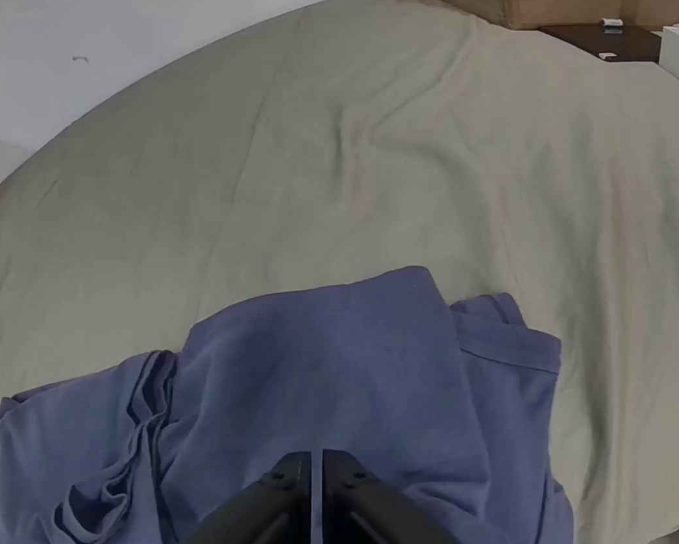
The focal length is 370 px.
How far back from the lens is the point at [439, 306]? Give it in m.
0.179 metres.
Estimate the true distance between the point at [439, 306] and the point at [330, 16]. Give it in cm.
78.2 centimetres.
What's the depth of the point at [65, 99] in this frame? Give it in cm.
86.3 centimetres.
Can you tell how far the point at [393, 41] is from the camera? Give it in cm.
50.0 centimetres.
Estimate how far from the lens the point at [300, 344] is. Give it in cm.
18.3 centimetres.
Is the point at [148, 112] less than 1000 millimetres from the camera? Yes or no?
Yes.
